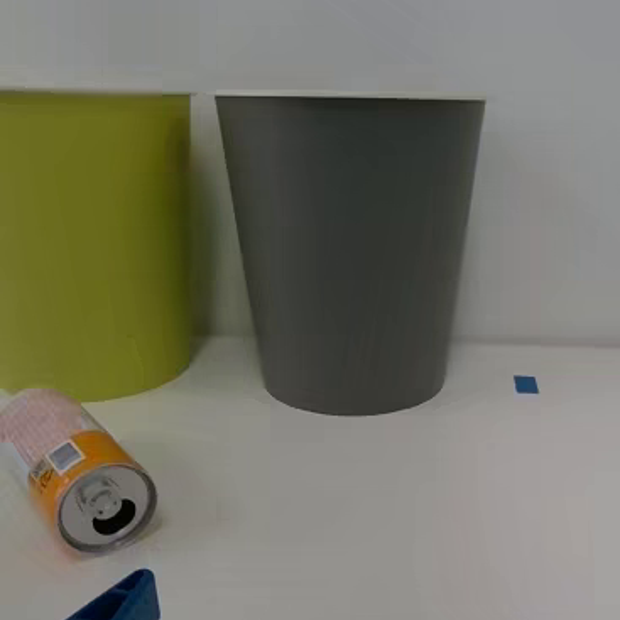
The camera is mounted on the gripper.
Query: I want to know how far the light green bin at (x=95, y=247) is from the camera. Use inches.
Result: about 18.7 in
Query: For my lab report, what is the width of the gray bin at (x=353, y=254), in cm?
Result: about 16.8 cm
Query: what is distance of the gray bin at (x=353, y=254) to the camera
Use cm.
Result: about 45.3 cm
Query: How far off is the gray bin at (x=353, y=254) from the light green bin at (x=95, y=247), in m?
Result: about 0.189 m
